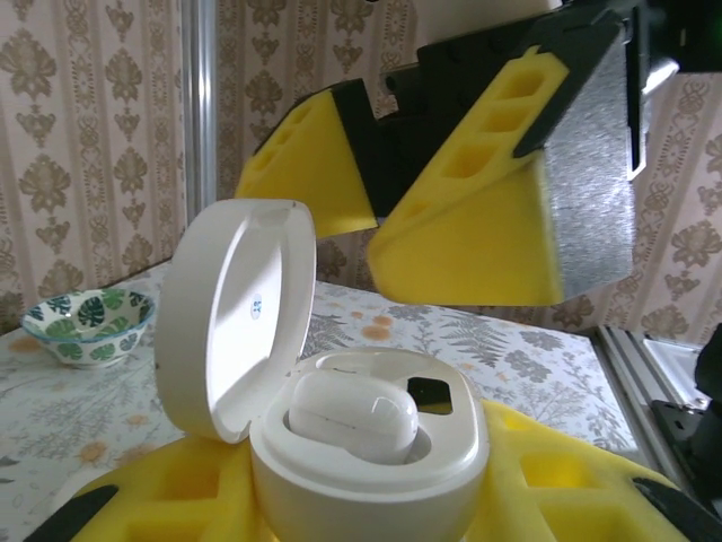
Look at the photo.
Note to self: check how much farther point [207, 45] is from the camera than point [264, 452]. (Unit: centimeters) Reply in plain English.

Roughly 65.9 cm farther from the camera.

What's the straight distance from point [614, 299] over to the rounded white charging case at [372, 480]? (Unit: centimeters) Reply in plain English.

They're about 75.2 cm apart.

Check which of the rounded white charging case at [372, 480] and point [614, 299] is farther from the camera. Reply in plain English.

The more distant is point [614, 299].

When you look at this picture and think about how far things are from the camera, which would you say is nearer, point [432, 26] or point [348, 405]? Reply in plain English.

Point [348, 405] is closest.

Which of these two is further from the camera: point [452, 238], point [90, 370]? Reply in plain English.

I'd go with point [90, 370].

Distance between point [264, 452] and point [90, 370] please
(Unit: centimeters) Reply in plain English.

Straight line: 49.1 cm.

